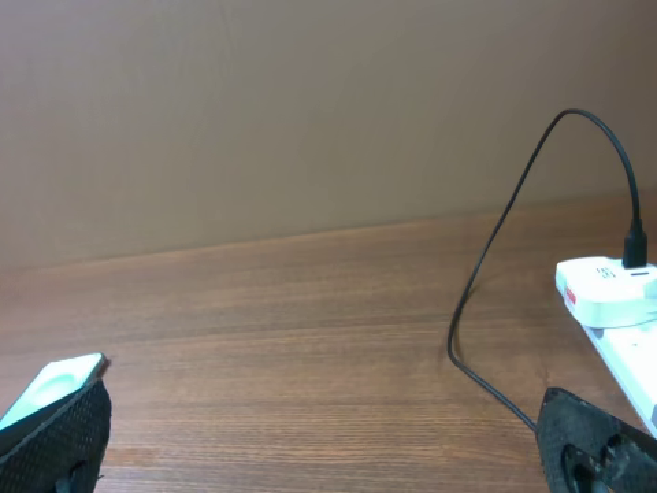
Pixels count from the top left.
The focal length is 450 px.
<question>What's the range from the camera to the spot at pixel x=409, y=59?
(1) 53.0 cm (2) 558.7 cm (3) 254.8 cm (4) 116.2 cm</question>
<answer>1</answer>
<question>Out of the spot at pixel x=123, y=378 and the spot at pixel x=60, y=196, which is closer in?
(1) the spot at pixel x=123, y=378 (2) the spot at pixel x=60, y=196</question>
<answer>1</answer>
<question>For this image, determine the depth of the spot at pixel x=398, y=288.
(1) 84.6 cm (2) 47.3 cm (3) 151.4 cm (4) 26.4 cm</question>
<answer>2</answer>
